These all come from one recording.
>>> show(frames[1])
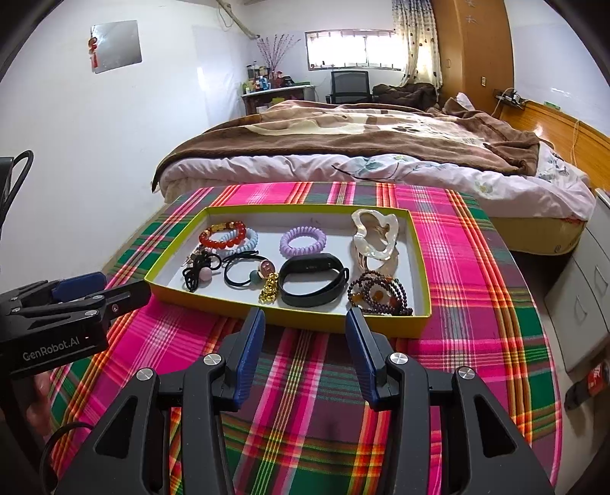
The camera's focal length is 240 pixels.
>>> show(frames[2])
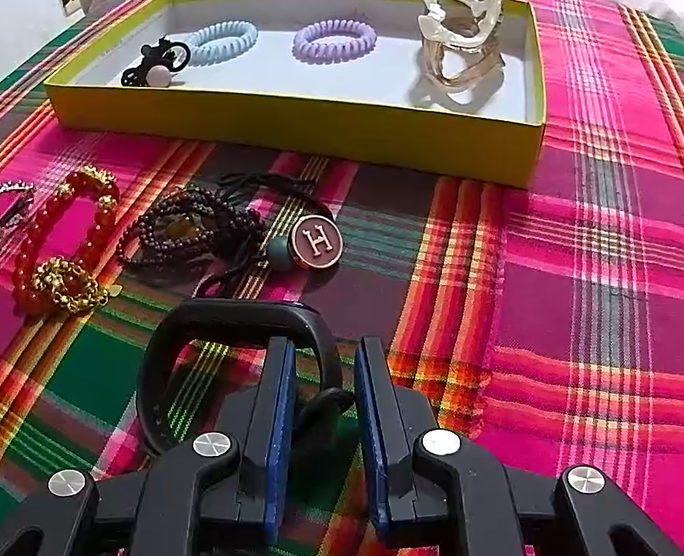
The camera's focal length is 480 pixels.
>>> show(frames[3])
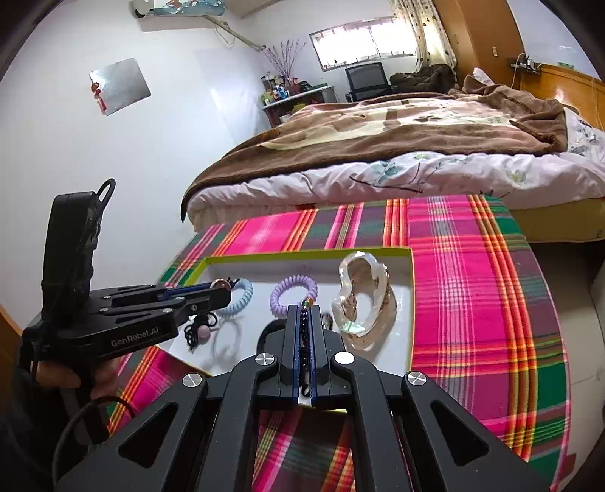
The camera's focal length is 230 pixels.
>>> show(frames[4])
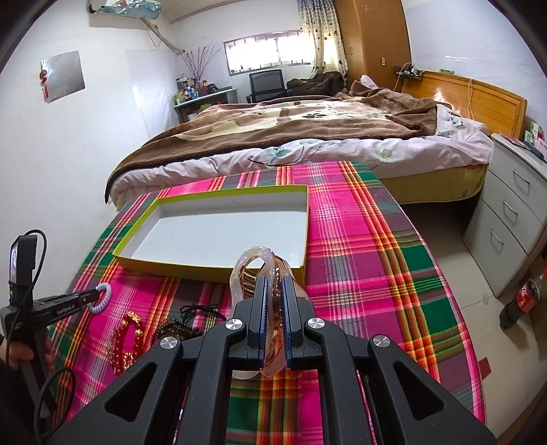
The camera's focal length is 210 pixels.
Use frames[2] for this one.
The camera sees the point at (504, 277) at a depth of 7 inches.
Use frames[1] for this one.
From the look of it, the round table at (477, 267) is 9 inches from the camera.
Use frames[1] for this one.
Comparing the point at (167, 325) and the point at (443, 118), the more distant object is the point at (443, 118).
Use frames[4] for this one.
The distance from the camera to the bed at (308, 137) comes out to 28 inches.
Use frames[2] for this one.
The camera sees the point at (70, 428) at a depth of 6 inches.
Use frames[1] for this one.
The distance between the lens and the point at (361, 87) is 81 inches.
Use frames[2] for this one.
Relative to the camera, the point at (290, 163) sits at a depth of 8 inches.
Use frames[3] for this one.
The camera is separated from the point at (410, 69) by 67 inches.
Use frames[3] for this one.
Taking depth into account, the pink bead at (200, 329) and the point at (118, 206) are 52 inches apart.
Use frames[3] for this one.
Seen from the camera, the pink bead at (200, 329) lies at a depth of 9 inches.
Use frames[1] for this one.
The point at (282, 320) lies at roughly 7 inches from the camera.
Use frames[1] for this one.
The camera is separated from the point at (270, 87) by 86 inches.
